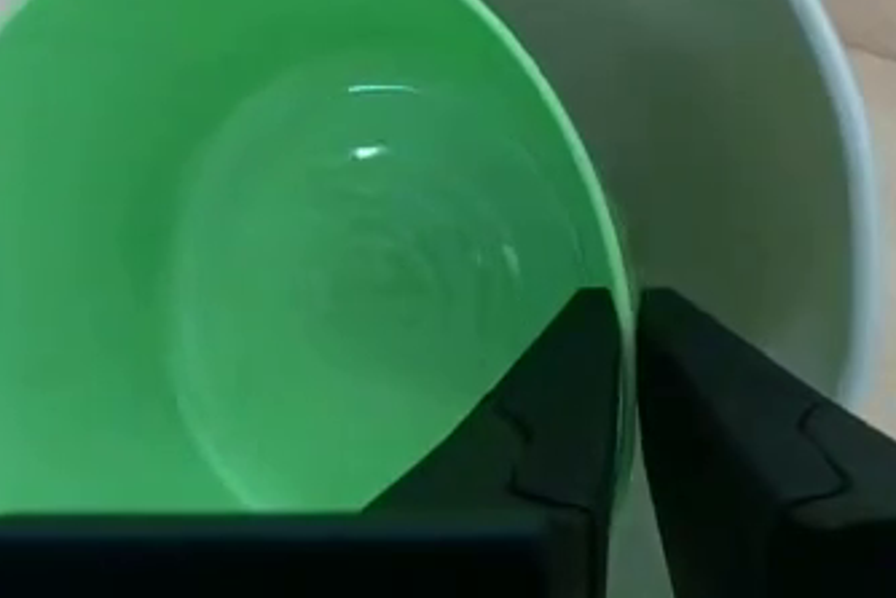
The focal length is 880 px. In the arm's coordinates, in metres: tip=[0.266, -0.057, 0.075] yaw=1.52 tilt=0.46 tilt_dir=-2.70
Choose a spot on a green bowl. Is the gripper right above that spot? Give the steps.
Green bowl: pixel (261, 218)
Where the gripper would land: (696, 289)
Gap right in the image ≈ -0.065 m
Gap up in the image ≈ 0.015 m
Image right, in the arm's axes = (cos(yaw), sin(yaw)) = (cos(1.52), sin(1.52)) = (0.051, 0.999)
Image up, in the arm's axes = (-sin(yaw), cos(yaw)) = (-0.999, 0.051)
Move = gap right * image right + gap up * image up = -0.065 * (0.051, 0.999) + 0.015 * (-0.999, 0.051) = (-0.018, -0.064) m
Goal = tip + move = (0.266, -0.057) + (-0.018, -0.064) = (0.248, -0.121) m
Distance to move = sqrt((-0.018)^2 + (-0.064)^2) = 0.066 m
Lined up (within 0.02 m)? 0.066 >= 0.02, so no
